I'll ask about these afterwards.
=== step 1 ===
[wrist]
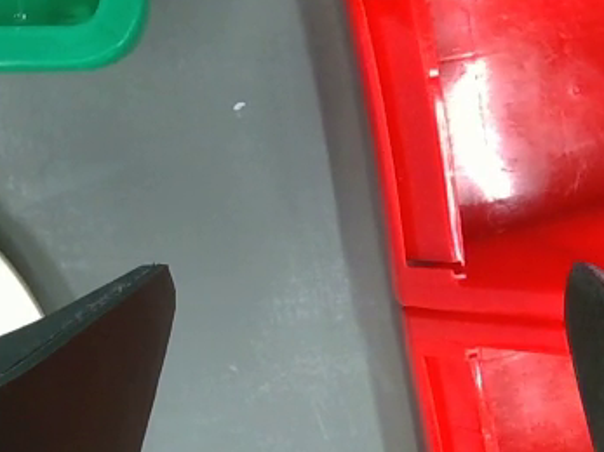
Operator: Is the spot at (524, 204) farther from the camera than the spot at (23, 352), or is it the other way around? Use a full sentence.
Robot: Between the spot at (524, 204) and the spot at (23, 352), the one lying at greater depth is the spot at (524, 204).
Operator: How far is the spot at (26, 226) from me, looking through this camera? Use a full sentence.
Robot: The distance from the camera to the spot at (26, 226) is 246 mm.
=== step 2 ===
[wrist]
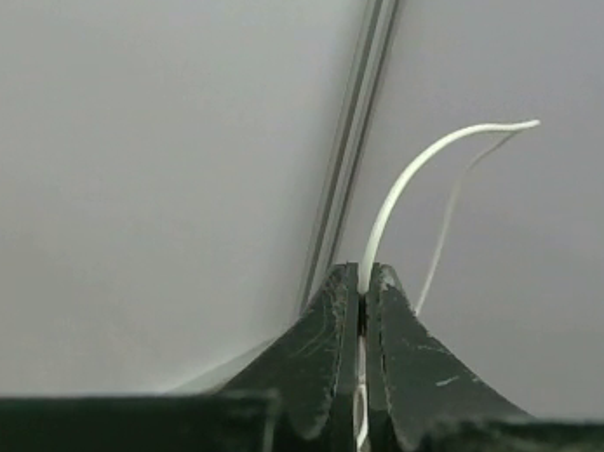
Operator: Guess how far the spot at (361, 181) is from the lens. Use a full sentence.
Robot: The camera depth at the spot at (361, 181) is 863 mm.
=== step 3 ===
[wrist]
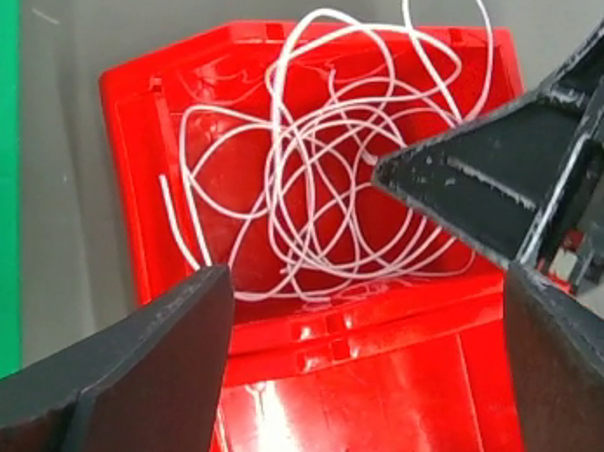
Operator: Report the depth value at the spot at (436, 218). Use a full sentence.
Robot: The image puts the spot at (436, 218) at a depth of 258 mm.
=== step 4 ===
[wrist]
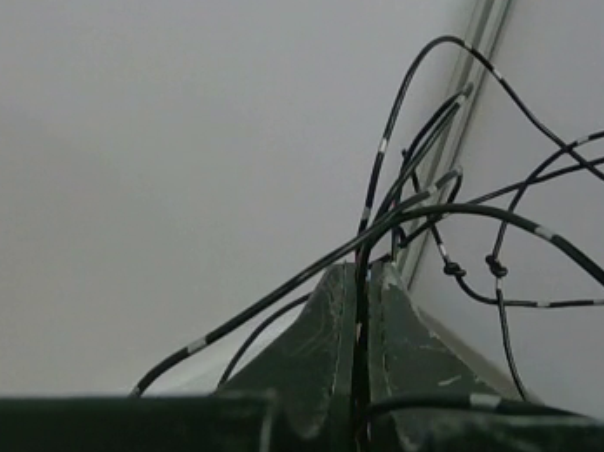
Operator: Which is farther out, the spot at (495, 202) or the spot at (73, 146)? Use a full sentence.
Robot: As for the spot at (495, 202) and the spot at (73, 146), the farther away is the spot at (495, 202).
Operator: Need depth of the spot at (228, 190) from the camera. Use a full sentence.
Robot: The camera's distance to the spot at (228, 190) comes out to 596 mm.
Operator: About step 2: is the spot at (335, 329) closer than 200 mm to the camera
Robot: Yes.
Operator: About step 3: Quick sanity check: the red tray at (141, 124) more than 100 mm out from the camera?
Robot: Yes.
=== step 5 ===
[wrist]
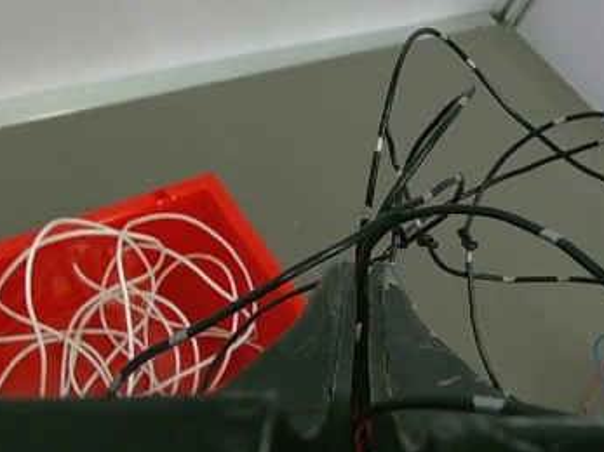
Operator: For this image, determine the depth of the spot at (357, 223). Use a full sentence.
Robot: The spot at (357, 223) sits 509 mm from the camera.
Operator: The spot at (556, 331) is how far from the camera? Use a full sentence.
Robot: Relative to the camera, the spot at (556, 331) sits at a depth of 504 mm.
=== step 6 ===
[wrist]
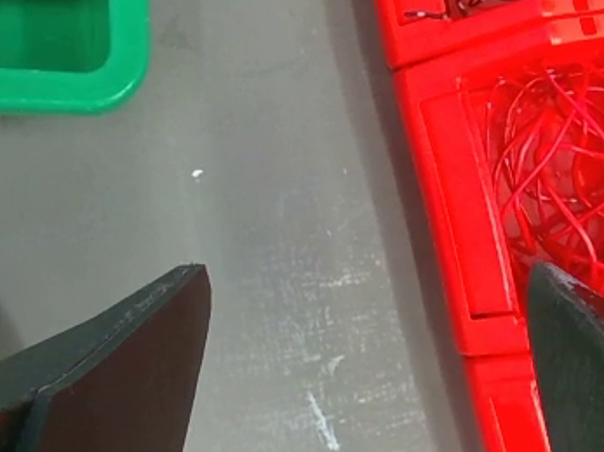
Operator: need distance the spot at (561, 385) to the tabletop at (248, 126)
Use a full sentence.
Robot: The distance separating the spot at (561, 385) and the tabletop at (248, 126) is roughly 191 mm.
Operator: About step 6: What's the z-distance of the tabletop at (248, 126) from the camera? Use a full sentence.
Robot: The camera depth at the tabletop at (248, 126) is 283 mm.
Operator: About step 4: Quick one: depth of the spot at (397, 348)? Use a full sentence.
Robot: Relative to the camera, the spot at (397, 348) sits at a depth of 95 mm.
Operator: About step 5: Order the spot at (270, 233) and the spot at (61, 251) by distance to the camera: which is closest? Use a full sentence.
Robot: Of the spot at (270, 233) and the spot at (61, 251), the lower depth value goes to the spot at (61, 251).
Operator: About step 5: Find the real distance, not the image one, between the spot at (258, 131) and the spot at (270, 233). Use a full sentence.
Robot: Taking depth into account, the spot at (258, 131) and the spot at (270, 233) are 98 mm apart.
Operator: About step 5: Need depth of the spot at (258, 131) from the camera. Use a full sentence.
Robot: The camera depth at the spot at (258, 131) is 534 mm.
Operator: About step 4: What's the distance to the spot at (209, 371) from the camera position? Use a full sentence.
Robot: Looking through the camera, the spot at (209, 371) is about 704 mm away.
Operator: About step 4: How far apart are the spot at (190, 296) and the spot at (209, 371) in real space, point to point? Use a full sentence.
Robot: The distance of the spot at (190, 296) from the spot at (209, 371) is about 105 mm.
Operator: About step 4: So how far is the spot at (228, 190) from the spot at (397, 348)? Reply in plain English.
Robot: Straight-line distance, the spot at (228, 190) to the spot at (397, 348): 509 mm.
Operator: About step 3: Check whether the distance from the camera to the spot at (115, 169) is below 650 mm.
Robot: Yes.
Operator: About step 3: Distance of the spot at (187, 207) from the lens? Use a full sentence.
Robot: Relative to the camera, the spot at (187, 207) sits at a depth of 270 mm.
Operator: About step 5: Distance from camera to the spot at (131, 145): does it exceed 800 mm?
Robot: No.
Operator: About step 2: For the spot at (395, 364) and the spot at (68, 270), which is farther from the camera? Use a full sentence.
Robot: Comparing the spot at (68, 270) and the spot at (395, 364), the more distant object is the spot at (68, 270).
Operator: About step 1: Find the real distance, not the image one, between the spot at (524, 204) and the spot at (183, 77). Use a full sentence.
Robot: Measured in 3D, the distance from the spot at (524, 204) to the spot at (183, 77) is 139 mm.
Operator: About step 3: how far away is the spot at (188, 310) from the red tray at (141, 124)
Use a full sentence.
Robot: The segment joining the red tray at (141, 124) and the spot at (188, 310) has a length of 167 mm.
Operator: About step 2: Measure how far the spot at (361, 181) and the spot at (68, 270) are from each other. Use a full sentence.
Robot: Measured in 3D, the distance from the spot at (361, 181) to the spot at (68, 270) is 375 mm.
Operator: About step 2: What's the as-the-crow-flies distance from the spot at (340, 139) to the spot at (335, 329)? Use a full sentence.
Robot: The straight-line distance between the spot at (340, 139) and the spot at (335, 329) is 749 mm.
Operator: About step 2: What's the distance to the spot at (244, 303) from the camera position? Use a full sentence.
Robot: The spot at (244, 303) is at a depth of 880 mm.
